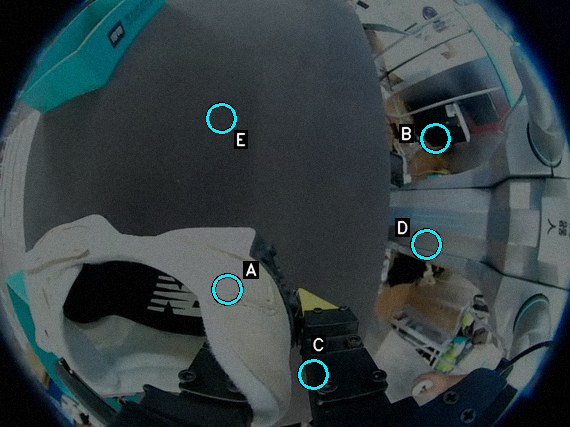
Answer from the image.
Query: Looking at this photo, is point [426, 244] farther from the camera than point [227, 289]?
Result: yes
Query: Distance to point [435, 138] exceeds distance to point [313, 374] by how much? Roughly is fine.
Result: 55in
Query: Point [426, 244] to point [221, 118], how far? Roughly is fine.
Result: 29in
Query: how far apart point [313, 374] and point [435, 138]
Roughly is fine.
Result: 93in
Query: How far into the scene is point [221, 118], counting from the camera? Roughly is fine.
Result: 10in
